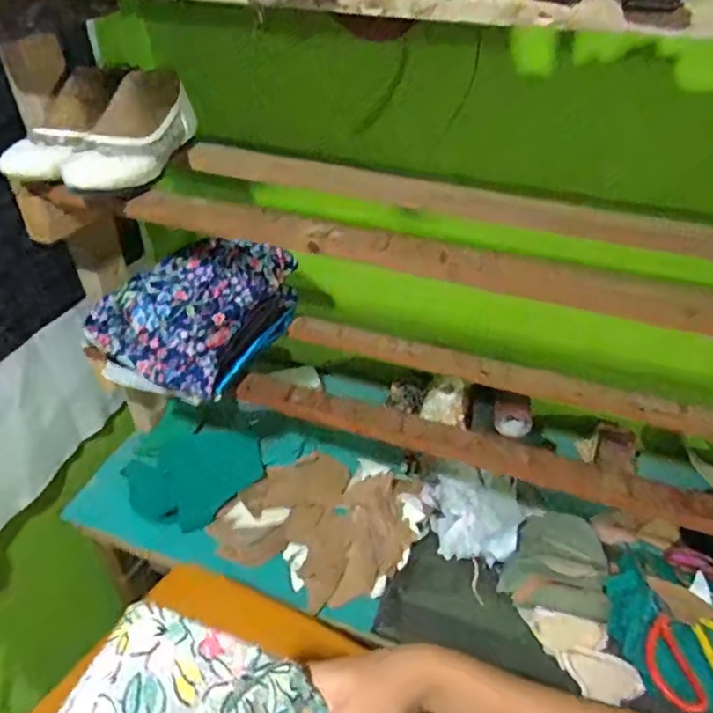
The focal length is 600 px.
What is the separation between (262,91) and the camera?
1043 millimetres

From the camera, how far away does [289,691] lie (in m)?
0.36

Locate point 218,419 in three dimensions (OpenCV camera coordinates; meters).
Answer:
(-0.246, 0.112, 1.066)

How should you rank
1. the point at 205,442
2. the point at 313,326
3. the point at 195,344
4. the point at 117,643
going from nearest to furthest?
the point at 117,643 < the point at 195,344 < the point at 313,326 < the point at 205,442

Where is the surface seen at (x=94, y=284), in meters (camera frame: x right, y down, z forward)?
(-0.382, -0.105, 0.870)

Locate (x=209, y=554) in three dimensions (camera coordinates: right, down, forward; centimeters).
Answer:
(-21.5, 29.1, 87.5)

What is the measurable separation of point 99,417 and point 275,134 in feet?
1.97

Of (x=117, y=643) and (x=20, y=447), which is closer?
(x=117, y=643)

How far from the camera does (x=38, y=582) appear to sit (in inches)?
39.06

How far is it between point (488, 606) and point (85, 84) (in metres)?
0.83

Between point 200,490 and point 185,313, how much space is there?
345 mm

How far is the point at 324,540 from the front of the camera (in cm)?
89.2

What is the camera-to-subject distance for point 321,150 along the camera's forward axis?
108.2cm

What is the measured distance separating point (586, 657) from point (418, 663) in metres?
0.46

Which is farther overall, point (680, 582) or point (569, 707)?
point (680, 582)

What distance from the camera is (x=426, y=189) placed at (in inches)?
31.97

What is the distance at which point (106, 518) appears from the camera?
36.31 inches

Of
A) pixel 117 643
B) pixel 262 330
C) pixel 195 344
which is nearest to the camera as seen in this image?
pixel 117 643

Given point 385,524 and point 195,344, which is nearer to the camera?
point 195,344

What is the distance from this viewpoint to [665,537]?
34.90 inches

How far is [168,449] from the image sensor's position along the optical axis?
101.2 cm

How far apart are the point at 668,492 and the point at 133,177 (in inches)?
26.71

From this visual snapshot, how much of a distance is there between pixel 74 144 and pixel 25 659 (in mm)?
835
